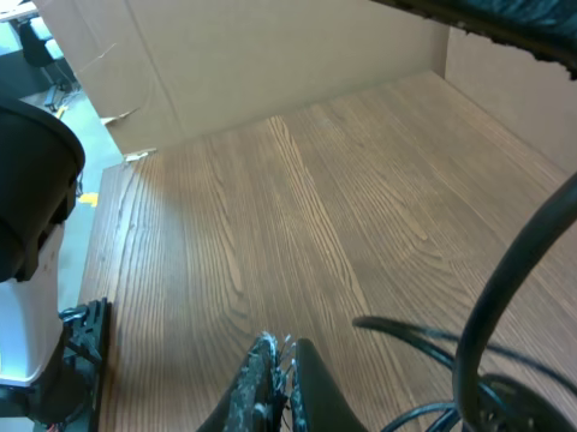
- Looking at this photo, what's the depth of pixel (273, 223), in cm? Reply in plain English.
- Relative to the camera, pixel (273, 223) sits at a depth of 66.3 cm.
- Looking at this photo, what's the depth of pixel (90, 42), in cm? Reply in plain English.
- Relative to the camera, pixel (90, 42) sits at a depth of 73.5 cm.
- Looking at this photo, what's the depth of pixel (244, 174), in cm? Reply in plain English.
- Relative to the camera, pixel (244, 174) sits at a depth of 77.6 cm.
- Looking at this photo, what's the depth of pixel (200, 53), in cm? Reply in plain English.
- Relative to the camera, pixel (200, 53) sits at a depth of 79.5 cm.
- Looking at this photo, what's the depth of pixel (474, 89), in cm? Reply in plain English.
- Relative to the camera, pixel (474, 89) sits at a depth of 79.3 cm.
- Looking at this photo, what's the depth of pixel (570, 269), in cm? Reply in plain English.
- Relative to the camera, pixel (570, 269) sits at a depth of 50.0 cm.
